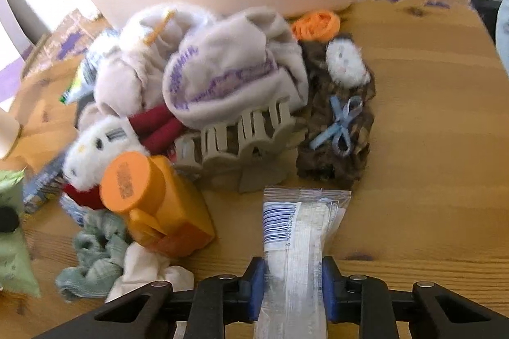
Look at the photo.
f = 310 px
### In a selfie-style mirrored version of this photo, is the orange bottle seen at 163,210 on the left side?
A: yes
B: no
B

### Suppose two copies of the orange bottle seen at 163,210 slid sideways at the same speed in opposite directions. Which way, left or right, is the one that exits the photo last going?
A: right
B: left
A

